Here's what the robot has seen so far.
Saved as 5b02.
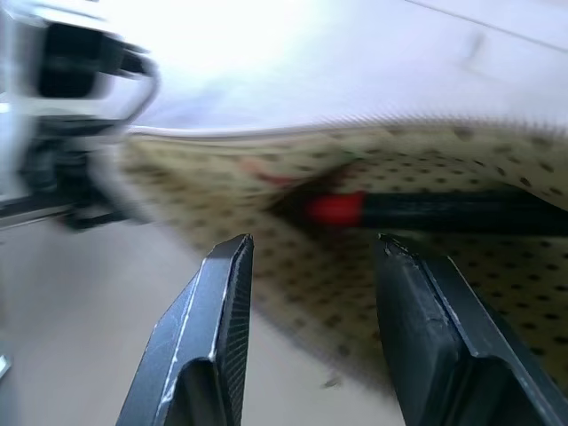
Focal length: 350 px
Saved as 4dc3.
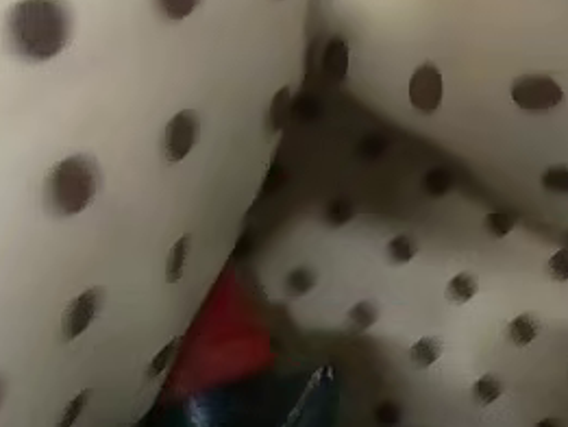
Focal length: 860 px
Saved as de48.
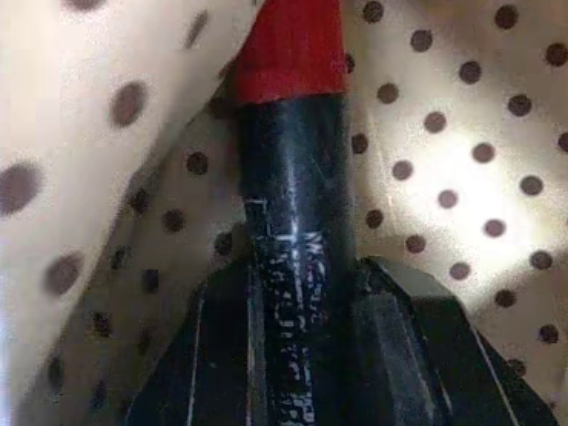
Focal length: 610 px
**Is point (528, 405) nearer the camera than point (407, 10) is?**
yes

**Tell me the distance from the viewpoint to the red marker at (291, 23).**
0.081 m

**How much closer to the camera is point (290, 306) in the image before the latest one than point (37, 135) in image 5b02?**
0.073 m

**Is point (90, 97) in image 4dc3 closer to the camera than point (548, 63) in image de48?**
yes

